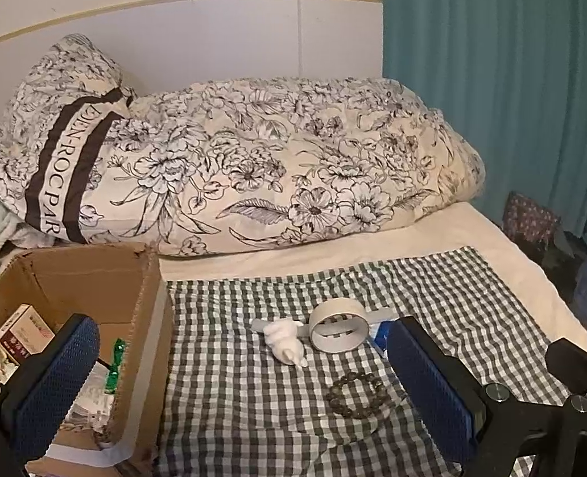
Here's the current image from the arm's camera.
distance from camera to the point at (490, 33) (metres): 1.233
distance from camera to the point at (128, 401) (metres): 0.252
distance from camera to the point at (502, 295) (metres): 0.534
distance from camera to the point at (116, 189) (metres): 0.579
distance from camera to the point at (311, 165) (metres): 0.716
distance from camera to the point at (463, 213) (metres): 0.816
